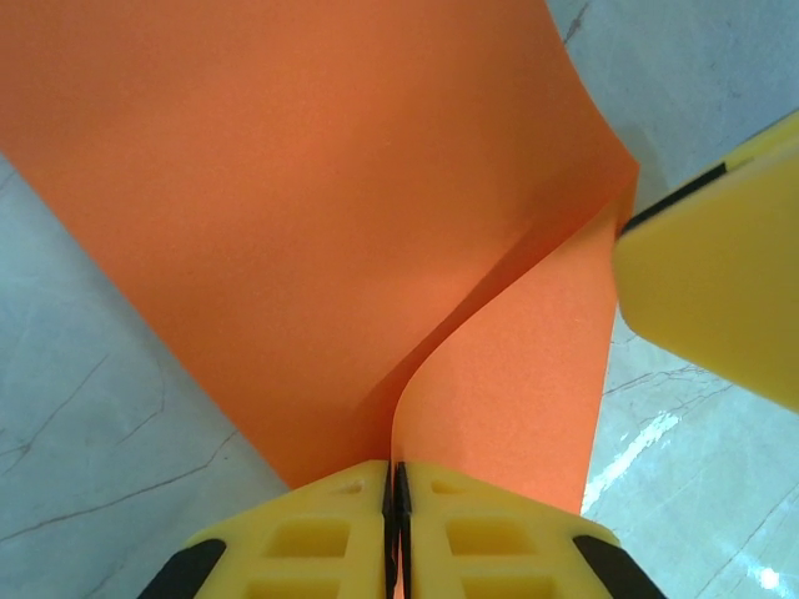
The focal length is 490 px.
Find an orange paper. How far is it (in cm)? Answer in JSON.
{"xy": [308, 184], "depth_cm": 8.4}
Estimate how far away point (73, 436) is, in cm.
7.4
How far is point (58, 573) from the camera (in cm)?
7.5
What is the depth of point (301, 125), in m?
0.08
